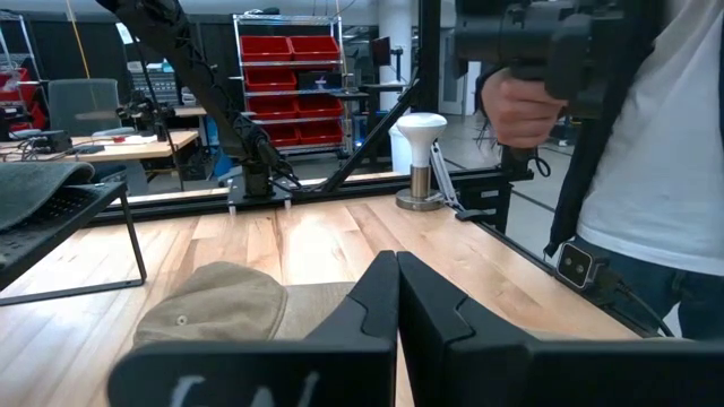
(1) How much does the wrist need to advance for the fingertips to be even with the white shirt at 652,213 (millimetres)? Roughly is fine.
Solution: Approx. 272 millimetres
(2) How much does the wrist need to advance for the fingertips to be even with the cloth at 31,180 (millimetres)? Roughly is fine.
Solution: Approx. 212 millimetres
(3) How much does the wrist need to advance for the fingertips to be even with the tan hat at 230,305 (millimetres)? Roughly is fine.
Solution: Approx. 173 millimetres
(4) lateral delta fingertips to the white shirt
Use millimetres. Roughly is fine.
Solution: Right: 300 millimetres
(5) The gripper needs to line up with the cloth at 31,180; what side-to-side move does that take (millimetres)? Roughly is fine.
Solution: Left: 307 millimetres
